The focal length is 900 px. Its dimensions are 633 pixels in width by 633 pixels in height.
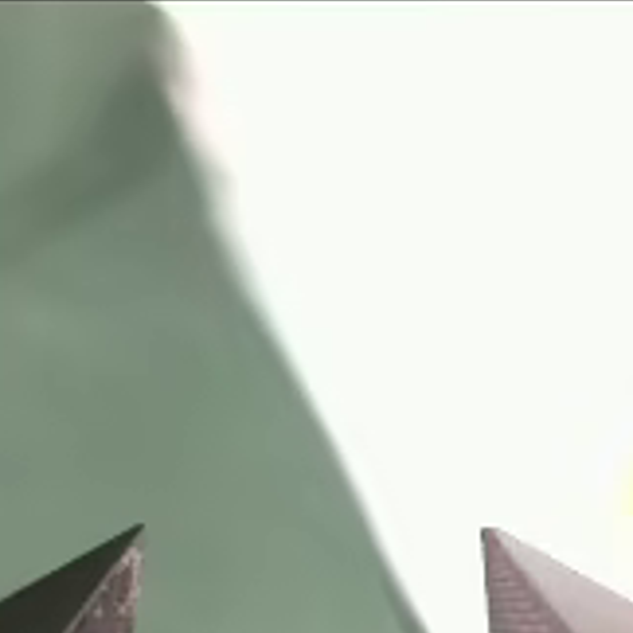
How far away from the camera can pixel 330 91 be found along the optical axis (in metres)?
0.248

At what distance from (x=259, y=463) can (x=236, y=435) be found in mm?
12

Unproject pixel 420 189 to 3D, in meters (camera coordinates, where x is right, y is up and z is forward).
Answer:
(0.028, 0.034, 0.245)

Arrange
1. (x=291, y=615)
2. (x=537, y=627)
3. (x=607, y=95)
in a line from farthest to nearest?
(x=291, y=615) → (x=607, y=95) → (x=537, y=627)

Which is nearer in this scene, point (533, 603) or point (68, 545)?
point (533, 603)

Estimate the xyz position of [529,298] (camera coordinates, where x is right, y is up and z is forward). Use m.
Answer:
(0.057, 0.005, 0.241)

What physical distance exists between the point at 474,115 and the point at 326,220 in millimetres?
51

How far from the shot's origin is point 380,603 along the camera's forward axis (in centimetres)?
29.0

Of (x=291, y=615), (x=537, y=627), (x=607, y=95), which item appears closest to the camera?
(x=537, y=627)

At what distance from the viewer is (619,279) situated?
0.755 ft

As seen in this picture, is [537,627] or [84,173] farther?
[84,173]

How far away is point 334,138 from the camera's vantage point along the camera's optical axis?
25.1 centimetres

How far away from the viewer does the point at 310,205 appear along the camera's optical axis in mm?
259

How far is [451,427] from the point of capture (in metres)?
0.261

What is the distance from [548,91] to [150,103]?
117 millimetres

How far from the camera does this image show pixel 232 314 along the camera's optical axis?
280 mm

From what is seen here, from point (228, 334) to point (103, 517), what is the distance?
0.316ft

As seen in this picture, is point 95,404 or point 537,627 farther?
point 95,404

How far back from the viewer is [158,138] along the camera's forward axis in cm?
27.4

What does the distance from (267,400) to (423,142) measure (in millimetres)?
95

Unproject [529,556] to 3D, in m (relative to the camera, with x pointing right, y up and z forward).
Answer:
(0.042, -0.047, 0.173)

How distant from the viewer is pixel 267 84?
255mm

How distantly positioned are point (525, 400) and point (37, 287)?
0.169 m
